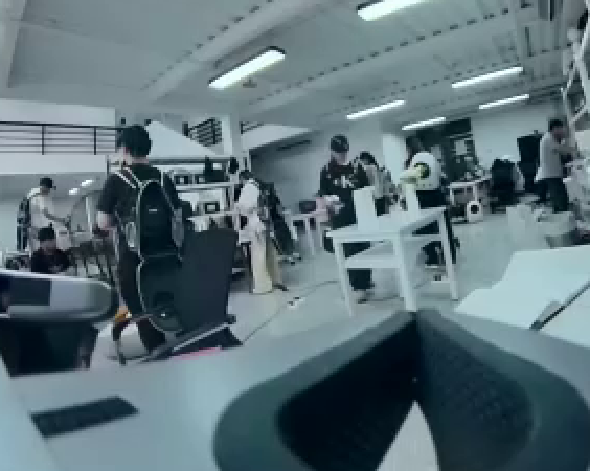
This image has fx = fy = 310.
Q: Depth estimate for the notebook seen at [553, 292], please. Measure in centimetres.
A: 55 centimetres or so.
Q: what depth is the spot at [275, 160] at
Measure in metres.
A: The spot at [275, 160] sits about 5.79 metres away.
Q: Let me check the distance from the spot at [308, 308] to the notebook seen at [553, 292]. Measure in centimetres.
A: Straight line: 279 centimetres.
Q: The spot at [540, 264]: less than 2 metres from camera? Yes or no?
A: yes
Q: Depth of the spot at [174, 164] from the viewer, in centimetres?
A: Roughly 468 centimetres.
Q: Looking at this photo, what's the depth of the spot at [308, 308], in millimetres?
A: 3255 millimetres, roughly.
